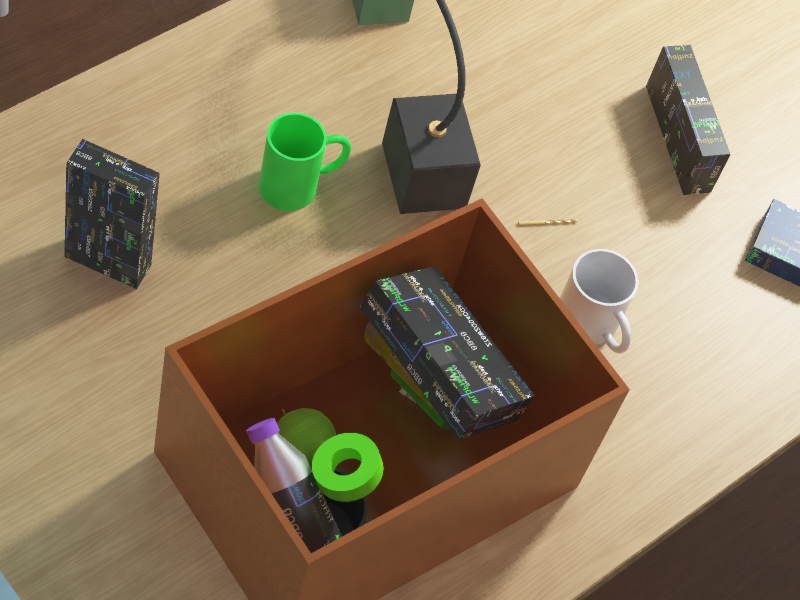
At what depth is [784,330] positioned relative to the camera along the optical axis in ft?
7.330

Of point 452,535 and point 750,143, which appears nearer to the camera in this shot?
point 452,535

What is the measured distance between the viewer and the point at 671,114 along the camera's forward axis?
232.6 centimetres

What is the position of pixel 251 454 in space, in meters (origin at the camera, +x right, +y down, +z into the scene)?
(-0.158, 0.165, 2.034)

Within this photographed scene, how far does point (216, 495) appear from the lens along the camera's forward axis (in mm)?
1895

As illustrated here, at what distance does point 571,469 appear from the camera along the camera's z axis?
200.7 cm

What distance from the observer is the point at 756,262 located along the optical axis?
227.0 cm

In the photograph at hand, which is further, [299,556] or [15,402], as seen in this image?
[15,402]

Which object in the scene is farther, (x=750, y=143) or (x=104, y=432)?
(x=750, y=143)

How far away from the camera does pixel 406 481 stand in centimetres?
204.7

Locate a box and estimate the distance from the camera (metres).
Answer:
(110,213), 2.022 metres

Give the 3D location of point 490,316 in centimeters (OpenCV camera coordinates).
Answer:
(9.8, 1.8, 207.0)

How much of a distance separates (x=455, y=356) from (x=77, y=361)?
1.416 ft

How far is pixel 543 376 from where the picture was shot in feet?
6.639

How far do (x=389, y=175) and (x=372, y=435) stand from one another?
35.2 cm

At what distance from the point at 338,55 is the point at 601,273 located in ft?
1.442

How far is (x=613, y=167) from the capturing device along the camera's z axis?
2322mm

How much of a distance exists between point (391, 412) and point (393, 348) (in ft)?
0.549
